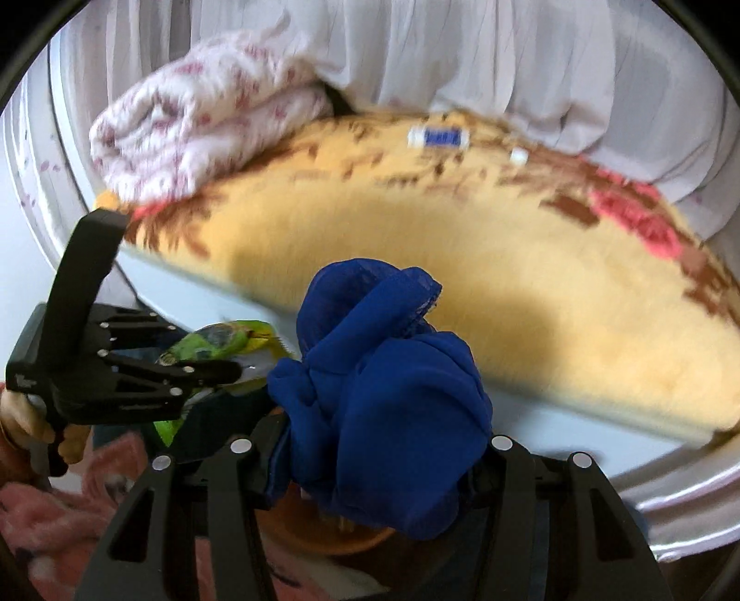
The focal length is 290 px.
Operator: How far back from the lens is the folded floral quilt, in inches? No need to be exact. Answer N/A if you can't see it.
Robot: 13 inches
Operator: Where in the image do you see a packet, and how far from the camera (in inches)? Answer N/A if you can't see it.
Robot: x=218, y=342, 7 inches
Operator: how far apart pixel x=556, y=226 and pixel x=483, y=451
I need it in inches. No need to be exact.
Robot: 13 inches
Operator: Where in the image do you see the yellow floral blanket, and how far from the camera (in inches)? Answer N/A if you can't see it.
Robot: x=463, y=241, 9 inches
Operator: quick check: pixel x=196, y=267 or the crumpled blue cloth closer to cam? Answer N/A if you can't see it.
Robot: the crumpled blue cloth
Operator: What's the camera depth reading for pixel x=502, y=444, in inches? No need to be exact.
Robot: 3 inches
